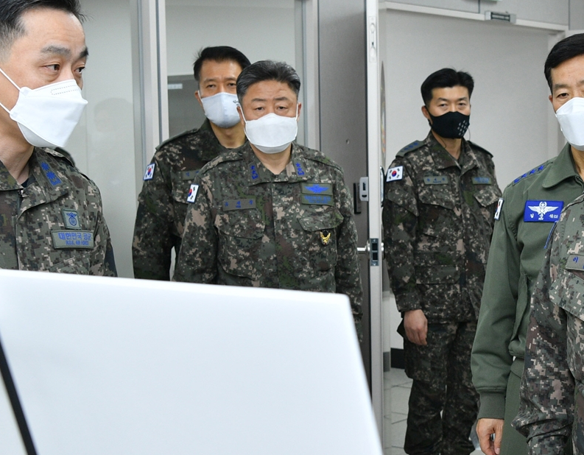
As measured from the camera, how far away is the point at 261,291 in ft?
2.16

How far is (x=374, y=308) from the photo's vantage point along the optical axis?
3960 millimetres

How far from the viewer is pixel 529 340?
1.85 metres

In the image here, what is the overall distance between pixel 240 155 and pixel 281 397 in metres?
2.82

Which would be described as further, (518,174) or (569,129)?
(518,174)

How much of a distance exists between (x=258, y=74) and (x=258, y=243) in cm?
61

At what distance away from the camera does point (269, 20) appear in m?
4.71

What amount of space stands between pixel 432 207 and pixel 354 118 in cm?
110

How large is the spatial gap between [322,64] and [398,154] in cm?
86

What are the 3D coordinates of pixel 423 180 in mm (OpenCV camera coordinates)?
(560, -202, 3924)

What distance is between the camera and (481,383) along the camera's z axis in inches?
89.2

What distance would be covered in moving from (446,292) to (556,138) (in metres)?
3.31

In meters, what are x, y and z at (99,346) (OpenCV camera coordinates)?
(-0.15, 0.10, 0.75)

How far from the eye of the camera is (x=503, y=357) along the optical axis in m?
2.27

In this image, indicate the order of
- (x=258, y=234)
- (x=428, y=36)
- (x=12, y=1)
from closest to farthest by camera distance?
(x=12, y=1) → (x=258, y=234) → (x=428, y=36)

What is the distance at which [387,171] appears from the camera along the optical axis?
4248 mm

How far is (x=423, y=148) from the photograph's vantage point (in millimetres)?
4007

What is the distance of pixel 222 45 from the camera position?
14.3ft

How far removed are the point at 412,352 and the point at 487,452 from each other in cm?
160

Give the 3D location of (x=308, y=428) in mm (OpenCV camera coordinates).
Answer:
(12, 143, 659)

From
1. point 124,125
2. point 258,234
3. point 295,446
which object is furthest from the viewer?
point 124,125

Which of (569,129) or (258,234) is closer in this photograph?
(569,129)

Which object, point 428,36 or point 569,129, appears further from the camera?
point 428,36
